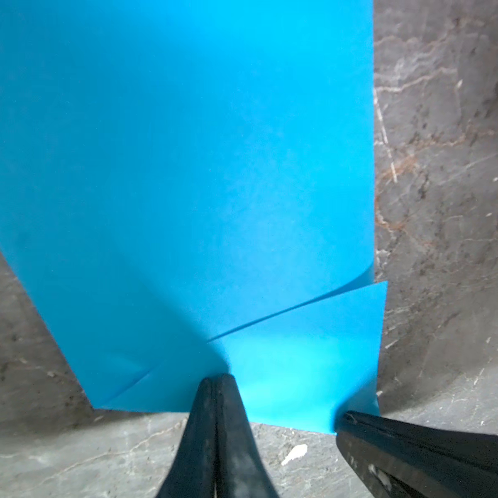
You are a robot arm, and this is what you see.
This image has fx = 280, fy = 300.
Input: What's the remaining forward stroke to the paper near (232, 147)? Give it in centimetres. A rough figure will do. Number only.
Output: 1
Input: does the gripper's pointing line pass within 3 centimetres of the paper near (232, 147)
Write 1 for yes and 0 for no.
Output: 0
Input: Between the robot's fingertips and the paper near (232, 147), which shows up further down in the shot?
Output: the robot's fingertips
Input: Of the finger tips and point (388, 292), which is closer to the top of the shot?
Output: point (388, 292)
